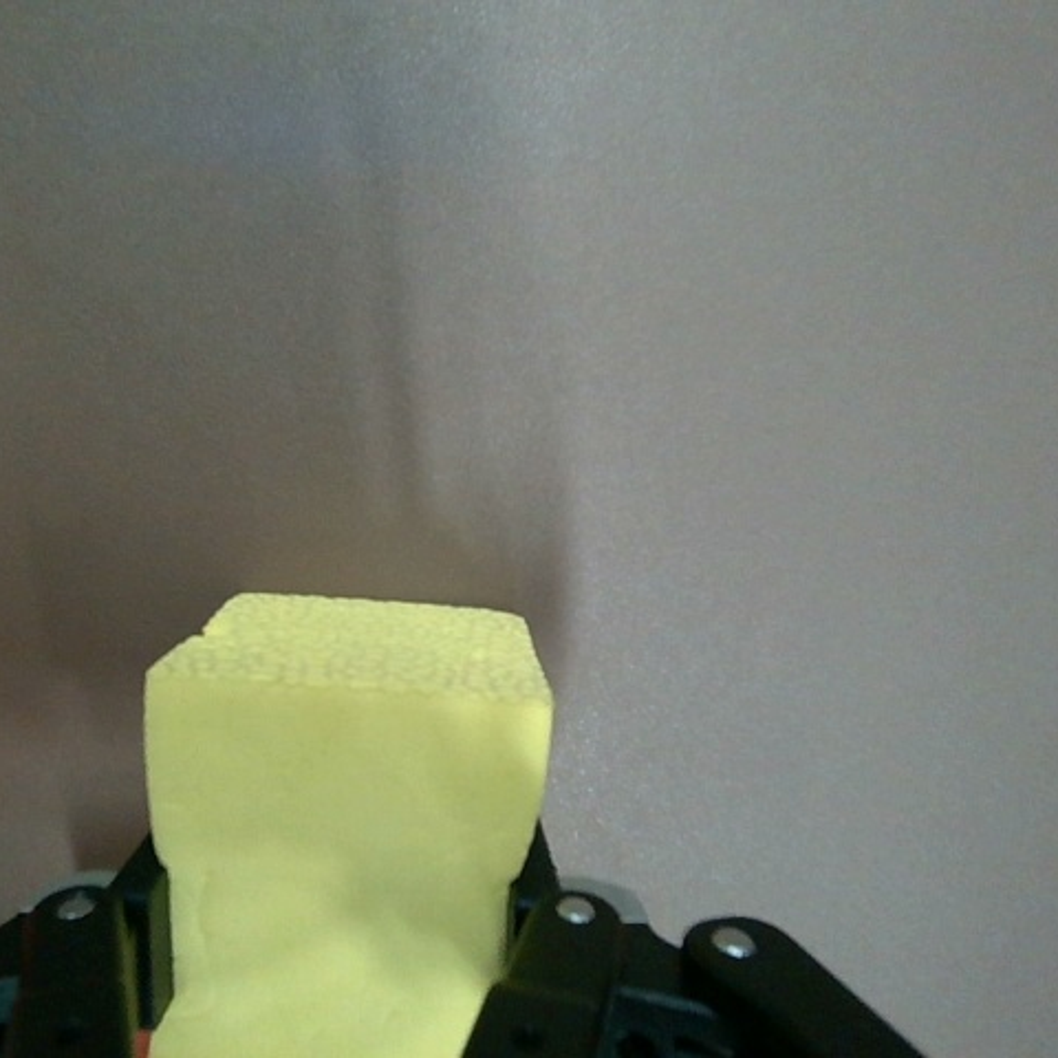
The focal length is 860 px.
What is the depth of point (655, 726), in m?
0.18
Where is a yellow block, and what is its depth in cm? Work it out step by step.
Position in the image: (349, 748)
Opposite edges: (153, 826), (534, 826)
Size in the image = 534 - 153 = 381 px
Physical size ≈ 5.4 cm
Depth = focal length * physical size / size in the image = 860 * 5.4 / 381 = 12.2 cm
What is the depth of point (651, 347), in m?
0.17
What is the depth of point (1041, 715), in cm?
18.0
